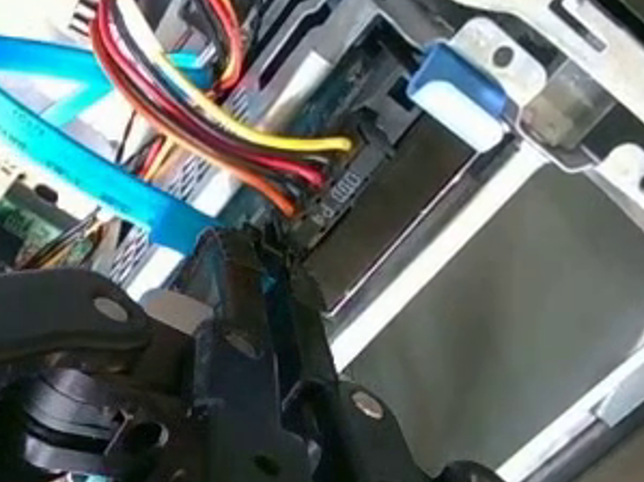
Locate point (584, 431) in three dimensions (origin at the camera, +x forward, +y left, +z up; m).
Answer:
(0.172, -0.051, -0.037)

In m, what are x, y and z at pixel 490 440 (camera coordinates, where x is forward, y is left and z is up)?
(0.221, -0.042, -0.051)

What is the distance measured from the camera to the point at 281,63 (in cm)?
18.7

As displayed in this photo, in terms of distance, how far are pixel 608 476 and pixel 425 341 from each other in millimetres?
108

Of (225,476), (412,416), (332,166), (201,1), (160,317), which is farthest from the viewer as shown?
(412,416)

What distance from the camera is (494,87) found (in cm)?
15.1

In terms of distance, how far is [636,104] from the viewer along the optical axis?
14.2cm

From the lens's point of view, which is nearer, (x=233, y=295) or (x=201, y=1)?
(x=233, y=295)

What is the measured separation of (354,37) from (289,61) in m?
0.02

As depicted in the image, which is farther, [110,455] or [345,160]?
[345,160]

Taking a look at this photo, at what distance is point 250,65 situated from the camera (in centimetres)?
20.9

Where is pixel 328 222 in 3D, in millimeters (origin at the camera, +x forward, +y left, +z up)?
(161, -1, 3)

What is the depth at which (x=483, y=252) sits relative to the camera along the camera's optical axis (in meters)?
0.27

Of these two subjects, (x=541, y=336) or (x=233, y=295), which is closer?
(x=233, y=295)

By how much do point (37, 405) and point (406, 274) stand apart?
85 mm

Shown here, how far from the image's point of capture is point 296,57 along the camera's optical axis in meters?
0.17

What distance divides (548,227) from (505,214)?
26 millimetres

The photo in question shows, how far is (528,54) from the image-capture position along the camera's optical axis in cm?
14.7

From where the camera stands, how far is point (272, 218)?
0.16m

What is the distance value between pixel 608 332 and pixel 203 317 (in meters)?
0.11

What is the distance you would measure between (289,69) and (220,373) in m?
0.07

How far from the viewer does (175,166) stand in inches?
8.60

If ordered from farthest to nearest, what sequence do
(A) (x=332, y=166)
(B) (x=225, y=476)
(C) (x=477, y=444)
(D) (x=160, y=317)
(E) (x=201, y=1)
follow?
(C) (x=477, y=444)
(E) (x=201, y=1)
(A) (x=332, y=166)
(D) (x=160, y=317)
(B) (x=225, y=476)
